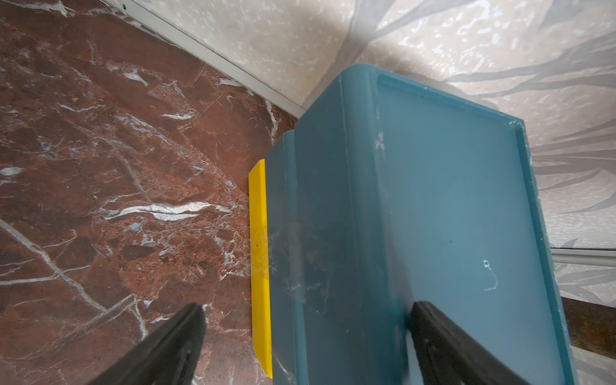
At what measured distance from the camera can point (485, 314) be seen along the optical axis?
0.124 metres

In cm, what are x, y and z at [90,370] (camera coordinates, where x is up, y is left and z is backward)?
(-15.8, 20.3, -20.3)

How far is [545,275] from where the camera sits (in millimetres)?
167

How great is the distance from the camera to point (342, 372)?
105mm

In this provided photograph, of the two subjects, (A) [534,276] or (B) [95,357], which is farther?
(B) [95,357]

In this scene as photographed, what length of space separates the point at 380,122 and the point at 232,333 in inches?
10.94

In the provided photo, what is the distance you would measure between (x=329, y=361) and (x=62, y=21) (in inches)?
15.63

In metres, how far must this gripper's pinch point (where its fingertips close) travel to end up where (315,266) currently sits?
0.036

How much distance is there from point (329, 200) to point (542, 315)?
184mm

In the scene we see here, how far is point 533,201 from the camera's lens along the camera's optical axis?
0.174 m

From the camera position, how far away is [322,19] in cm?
24.7

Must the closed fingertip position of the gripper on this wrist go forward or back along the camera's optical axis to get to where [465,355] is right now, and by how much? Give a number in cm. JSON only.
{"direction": "back", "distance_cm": 3.2}

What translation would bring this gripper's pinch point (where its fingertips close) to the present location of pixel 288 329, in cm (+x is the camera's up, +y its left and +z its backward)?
(-4.6, 1.3, -6.5)

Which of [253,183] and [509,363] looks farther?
[253,183]

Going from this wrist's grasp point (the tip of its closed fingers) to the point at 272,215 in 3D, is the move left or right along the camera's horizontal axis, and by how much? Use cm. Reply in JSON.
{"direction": "left", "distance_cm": 3.2}

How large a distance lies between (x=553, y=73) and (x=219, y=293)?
1.450ft

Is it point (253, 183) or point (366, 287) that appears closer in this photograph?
point (366, 287)

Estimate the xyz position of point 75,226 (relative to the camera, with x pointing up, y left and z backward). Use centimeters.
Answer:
(-3.3, 22.9, -21.4)

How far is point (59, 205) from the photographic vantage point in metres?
0.211

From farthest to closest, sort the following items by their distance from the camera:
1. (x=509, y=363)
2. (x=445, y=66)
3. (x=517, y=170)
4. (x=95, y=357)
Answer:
(x=445, y=66)
(x=95, y=357)
(x=517, y=170)
(x=509, y=363)

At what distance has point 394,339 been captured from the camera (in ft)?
0.293

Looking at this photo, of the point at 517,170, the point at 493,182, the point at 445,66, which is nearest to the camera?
the point at 493,182

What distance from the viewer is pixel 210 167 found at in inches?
10.99

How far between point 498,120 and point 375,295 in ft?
0.562

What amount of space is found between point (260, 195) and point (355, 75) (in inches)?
6.24

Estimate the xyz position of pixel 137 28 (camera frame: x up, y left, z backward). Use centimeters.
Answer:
(18.8, 20.8, -26.6)

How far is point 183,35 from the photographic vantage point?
0.959ft
